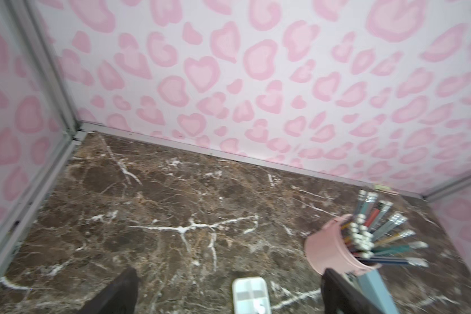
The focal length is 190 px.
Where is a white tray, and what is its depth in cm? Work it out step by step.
Position in the image: (251, 296)
Endpoints: (233, 303), (269, 298)
Apparent size = √((269 − 233)² + (303 − 298)²) = 36 px
Real size ≈ 6.9 cm
Depth = focal length × real size ÷ apparent size = 190 × 6.9 ÷ 36 = 36.4 cm
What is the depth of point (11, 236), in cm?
32.2
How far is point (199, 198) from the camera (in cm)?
44.6
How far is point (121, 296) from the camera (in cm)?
7.8
